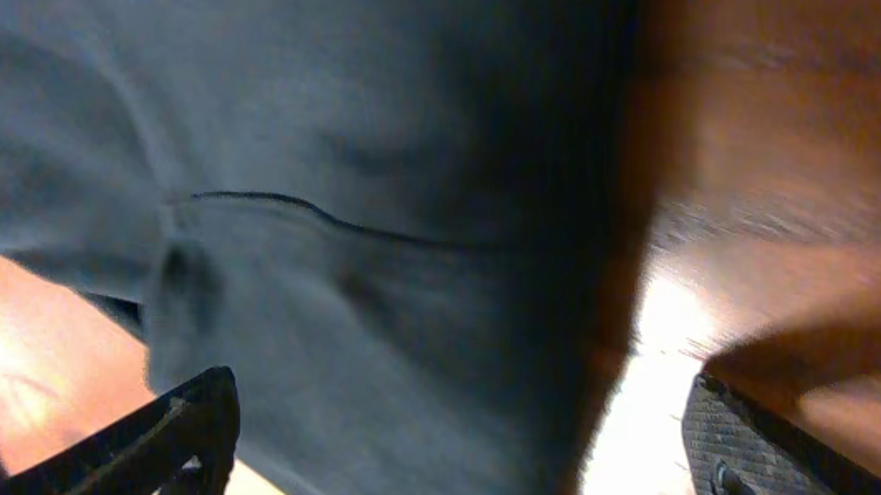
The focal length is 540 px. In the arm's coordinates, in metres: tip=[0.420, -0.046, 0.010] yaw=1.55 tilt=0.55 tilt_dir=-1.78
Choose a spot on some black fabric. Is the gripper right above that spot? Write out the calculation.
Black fabric: pixel (378, 265)
Spot straight below the gripper: (510, 365)
Error right in the image ≈ -0.032 m
Error up in the image ≈ 0.015 m
Image right, in the arm's axes = (cos(yaw), sin(yaw)) = (cos(1.55), sin(1.55)) = (0.021, 1.000)
Image up, in the arm's axes = (-sin(yaw), cos(yaw)) = (-1.000, 0.021)
Move = error right × image right + error up × image up = -0.032 × (0.021, 1.000) + 0.015 × (-1.000, 0.021) = (-0.016, -0.032) m
New position = tip + move = (0.420, -0.046) + (-0.016, -0.032) = (0.404, -0.078) m
Length of the move = √((-0.016)² + (-0.032)²) = 0.036 m
Lined up (within 0.02 m)? 0.036 ≥ 0.02, so no
